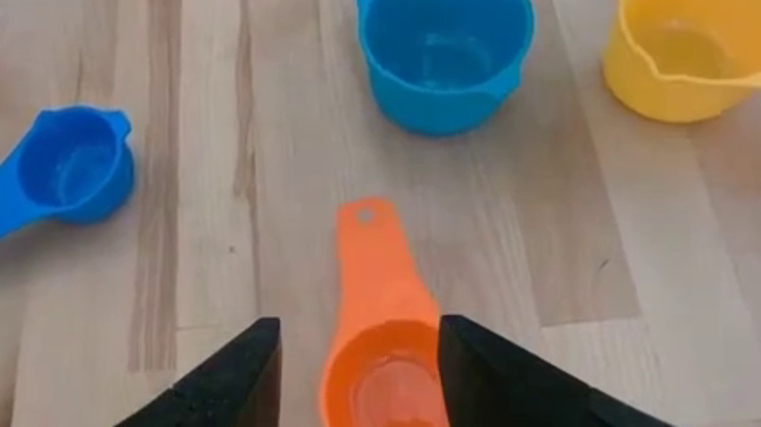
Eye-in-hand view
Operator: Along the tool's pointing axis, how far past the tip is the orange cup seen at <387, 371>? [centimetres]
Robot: 13.4 centimetres
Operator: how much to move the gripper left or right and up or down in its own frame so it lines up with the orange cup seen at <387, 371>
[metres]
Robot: 0.029 metres to the right, 0.096 metres down
